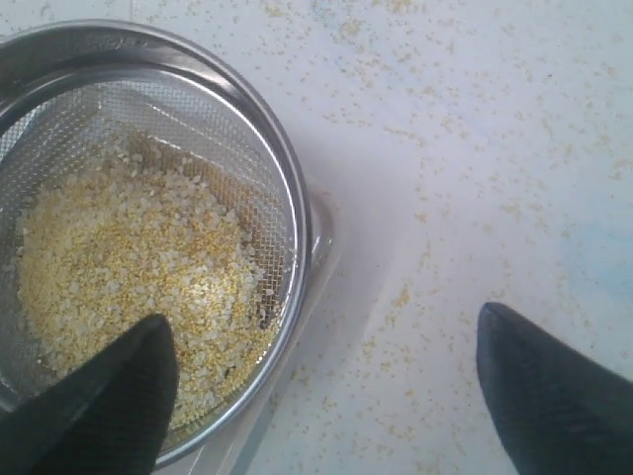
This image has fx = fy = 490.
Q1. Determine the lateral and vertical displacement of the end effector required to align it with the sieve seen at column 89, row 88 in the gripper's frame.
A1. Left: 12 cm; up: 5 cm.

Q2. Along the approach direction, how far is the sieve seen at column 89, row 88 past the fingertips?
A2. Approximately 17 cm.

